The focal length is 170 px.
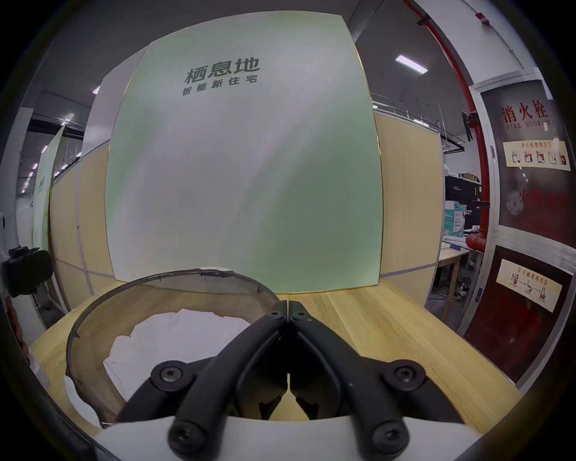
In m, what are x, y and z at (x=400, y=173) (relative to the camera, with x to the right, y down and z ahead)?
(0.429, -0.220, 0.539)

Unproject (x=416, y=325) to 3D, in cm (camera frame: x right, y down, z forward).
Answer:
(33.1, 24.4, 30.9)

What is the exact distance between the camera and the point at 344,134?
0.480 metres

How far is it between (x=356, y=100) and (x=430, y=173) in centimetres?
44.8

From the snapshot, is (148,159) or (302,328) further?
(148,159)

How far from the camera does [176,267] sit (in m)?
0.513

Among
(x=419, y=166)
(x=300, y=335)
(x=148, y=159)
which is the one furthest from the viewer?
(x=419, y=166)

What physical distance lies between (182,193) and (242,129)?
0.286 metres

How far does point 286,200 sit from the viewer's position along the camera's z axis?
502 millimetres

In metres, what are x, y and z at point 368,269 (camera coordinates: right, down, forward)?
(0.280, 0.134, 0.539)

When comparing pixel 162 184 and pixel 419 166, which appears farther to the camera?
pixel 419 166

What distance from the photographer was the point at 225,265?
1.707ft

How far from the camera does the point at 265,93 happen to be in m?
0.452

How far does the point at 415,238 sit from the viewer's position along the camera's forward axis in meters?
0.591

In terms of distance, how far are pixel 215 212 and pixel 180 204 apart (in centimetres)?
13.4

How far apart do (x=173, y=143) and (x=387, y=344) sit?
851mm

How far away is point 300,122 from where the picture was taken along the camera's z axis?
1.548 feet

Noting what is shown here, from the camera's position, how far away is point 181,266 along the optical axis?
0.514 meters

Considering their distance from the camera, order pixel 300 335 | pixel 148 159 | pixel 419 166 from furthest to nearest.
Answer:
pixel 419 166 → pixel 148 159 → pixel 300 335

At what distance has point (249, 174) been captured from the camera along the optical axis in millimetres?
488

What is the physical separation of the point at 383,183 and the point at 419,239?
0.315m

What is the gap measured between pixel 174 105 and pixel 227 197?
0.451 metres

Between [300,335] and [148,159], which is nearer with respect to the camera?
[300,335]
